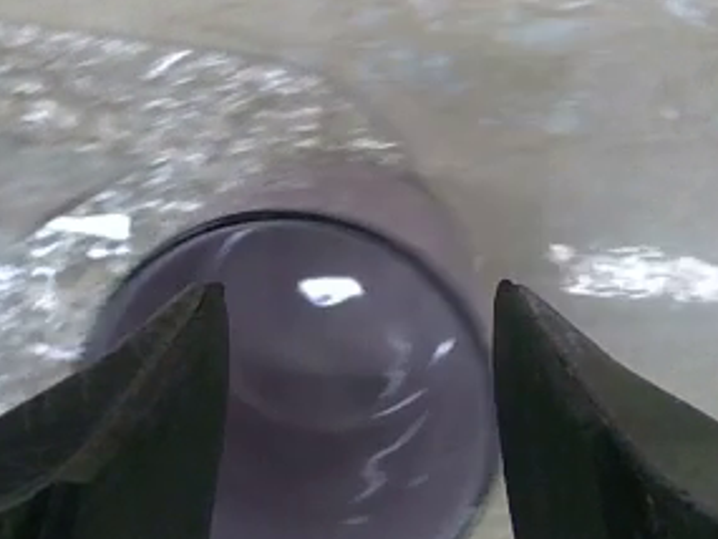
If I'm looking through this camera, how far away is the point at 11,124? 28.7 centimeters
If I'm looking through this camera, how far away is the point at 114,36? 27.7 centimeters
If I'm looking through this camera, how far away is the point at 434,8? 26.7 centimeters
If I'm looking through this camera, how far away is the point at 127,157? 28.6 centimeters
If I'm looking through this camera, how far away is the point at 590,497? 8.5 centimeters
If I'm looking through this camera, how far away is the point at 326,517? 21.7 centimeters
